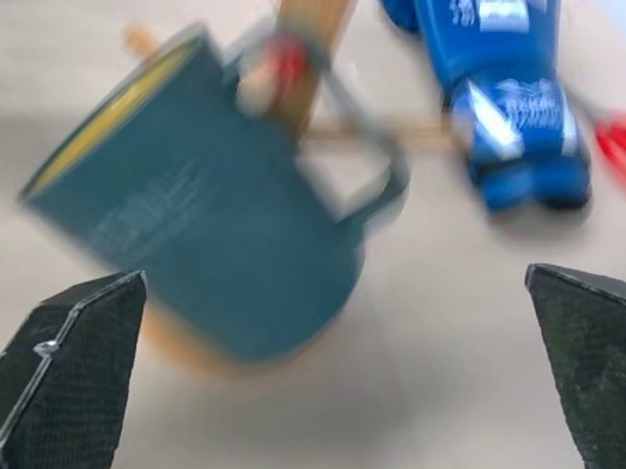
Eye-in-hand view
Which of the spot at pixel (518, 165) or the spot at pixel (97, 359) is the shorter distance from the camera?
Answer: The spot at pixel (97, 359).
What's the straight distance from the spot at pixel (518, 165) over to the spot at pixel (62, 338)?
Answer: About 29.9 centimetres.
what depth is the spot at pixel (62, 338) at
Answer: About 6.7 centimetres.
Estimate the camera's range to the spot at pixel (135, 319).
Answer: About 9.6 centimetres.
